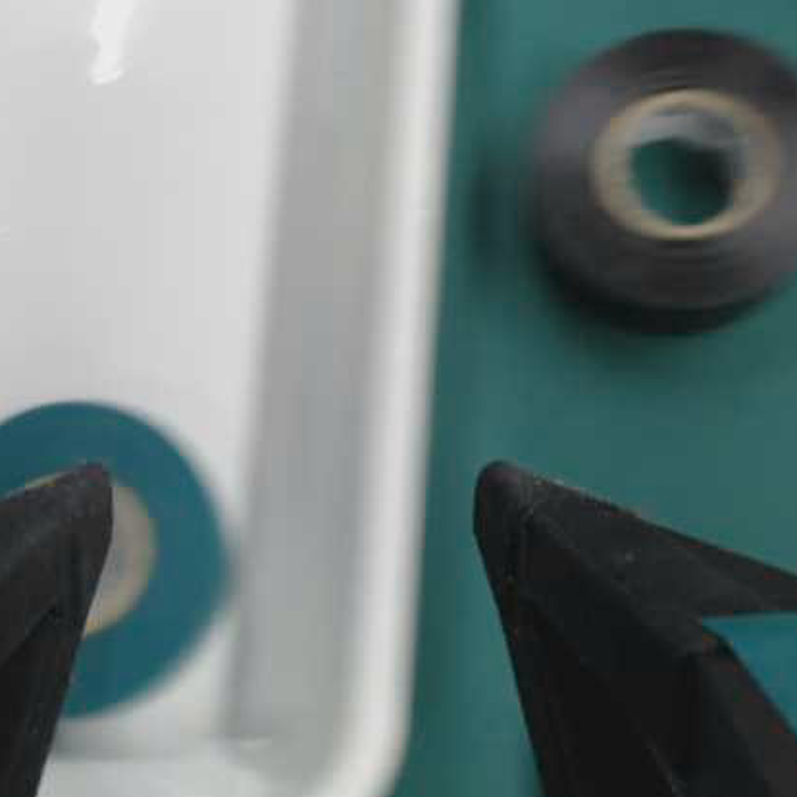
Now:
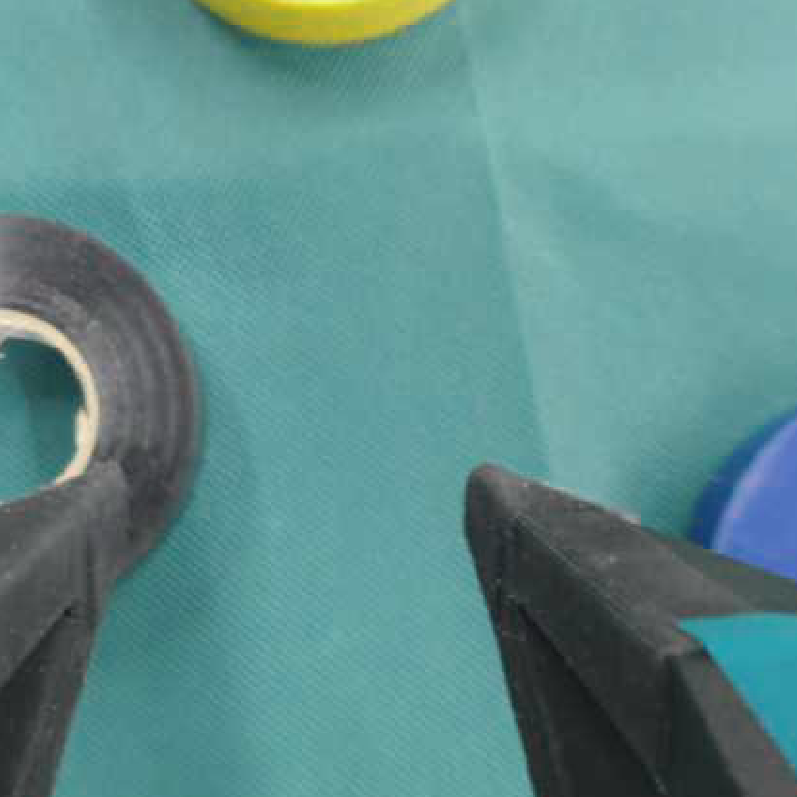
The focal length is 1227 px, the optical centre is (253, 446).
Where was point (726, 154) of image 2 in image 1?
out of view
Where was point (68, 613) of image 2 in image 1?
on the gripper
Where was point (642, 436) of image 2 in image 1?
out of view
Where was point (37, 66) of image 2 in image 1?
out of view
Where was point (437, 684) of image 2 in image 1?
out of view
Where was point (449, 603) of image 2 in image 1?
out of view
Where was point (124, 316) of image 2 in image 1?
[786, 120]
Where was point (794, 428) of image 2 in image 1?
out of view
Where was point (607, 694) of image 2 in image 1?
on the gripper
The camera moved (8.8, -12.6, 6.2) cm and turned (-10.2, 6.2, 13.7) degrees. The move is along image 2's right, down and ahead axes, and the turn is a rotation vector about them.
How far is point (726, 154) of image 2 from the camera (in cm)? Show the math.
Same point in image 1: out of view, so can't triangulate
Depth ≈ 22.5 cm
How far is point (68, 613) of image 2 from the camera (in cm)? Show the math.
Same point in image 1: it moves with the camera, so can't triangulate
Depth ≈ 14.5 cm
